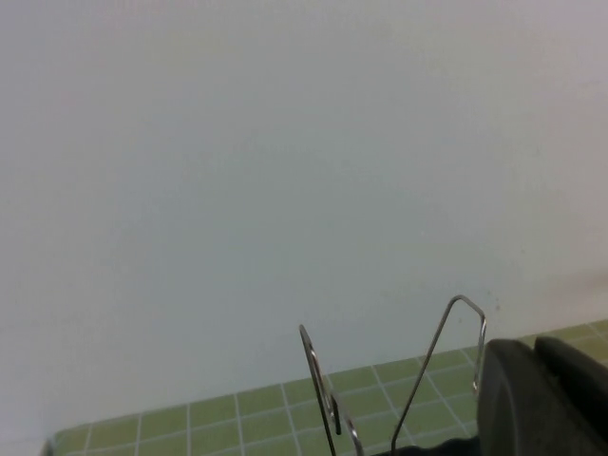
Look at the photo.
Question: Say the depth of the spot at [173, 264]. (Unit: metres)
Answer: 0.537 metres

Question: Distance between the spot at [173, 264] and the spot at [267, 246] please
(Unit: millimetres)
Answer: 90 millimetres

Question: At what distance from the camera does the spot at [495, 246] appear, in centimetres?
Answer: 59.2 centimetres

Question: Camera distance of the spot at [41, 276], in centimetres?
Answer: 51.5 centimetres

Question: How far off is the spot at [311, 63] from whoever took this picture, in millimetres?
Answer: 477 millimetres

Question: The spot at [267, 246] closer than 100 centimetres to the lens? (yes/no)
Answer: Yes

